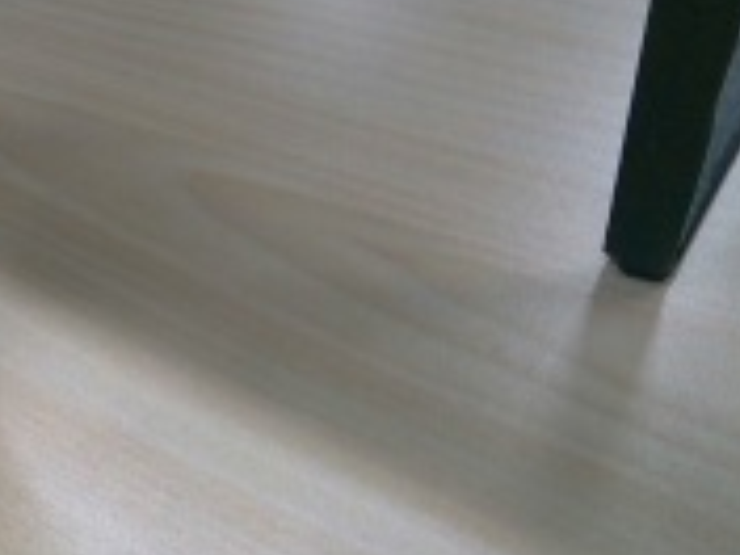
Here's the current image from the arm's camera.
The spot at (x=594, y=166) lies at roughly 25.8 centimeters from the camera.
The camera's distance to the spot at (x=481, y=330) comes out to 21.4 centimeters.
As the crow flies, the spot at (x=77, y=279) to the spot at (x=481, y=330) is 10.1 centimeters.
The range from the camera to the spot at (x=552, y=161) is 25.7 centimeters.
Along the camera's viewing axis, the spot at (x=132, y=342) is 21.2 centimeters out.
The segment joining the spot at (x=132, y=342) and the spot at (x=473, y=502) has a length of 8.6 centimeters.
